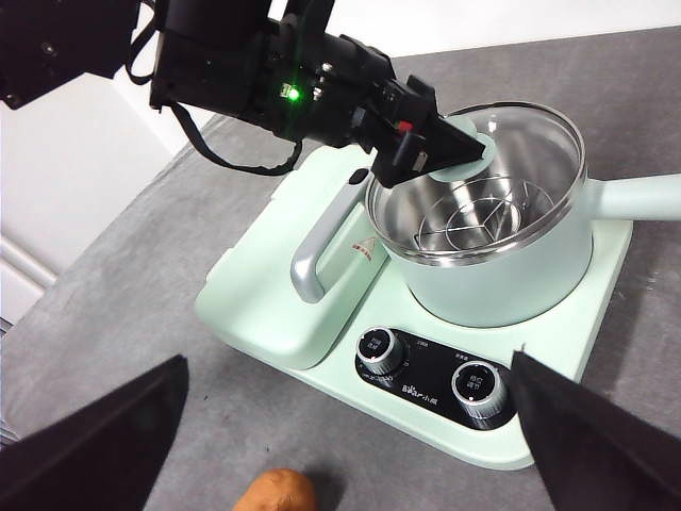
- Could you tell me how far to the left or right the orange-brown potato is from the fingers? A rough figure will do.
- Just about 5 centimeters to the left.
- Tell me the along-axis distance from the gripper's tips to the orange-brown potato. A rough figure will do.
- The orange-brown potato: 17 centimeters.
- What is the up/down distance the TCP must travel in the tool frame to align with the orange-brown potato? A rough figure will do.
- 23 centimeters down in the wrist view.
